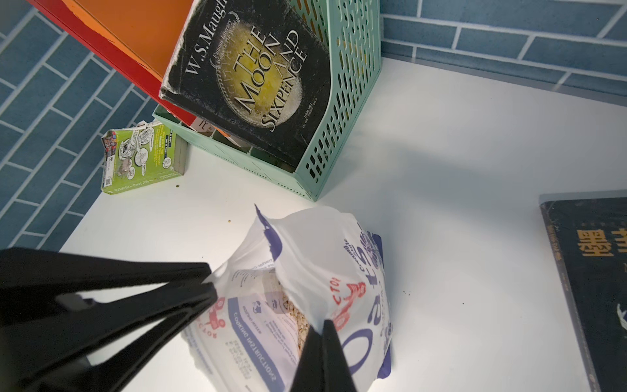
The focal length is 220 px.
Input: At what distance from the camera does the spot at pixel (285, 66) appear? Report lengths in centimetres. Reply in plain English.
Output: Around 27.2 cm.
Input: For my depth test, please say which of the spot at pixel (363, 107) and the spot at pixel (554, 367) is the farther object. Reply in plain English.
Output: The spot at pixel (363, 107) is further away.
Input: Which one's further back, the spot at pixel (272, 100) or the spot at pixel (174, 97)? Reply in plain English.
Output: The spot at pixel (272, 100) is further.
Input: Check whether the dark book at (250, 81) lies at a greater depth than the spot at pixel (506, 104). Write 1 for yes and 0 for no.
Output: 0
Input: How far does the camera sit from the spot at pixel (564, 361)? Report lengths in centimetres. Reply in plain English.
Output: Maybe 22.5 cm.
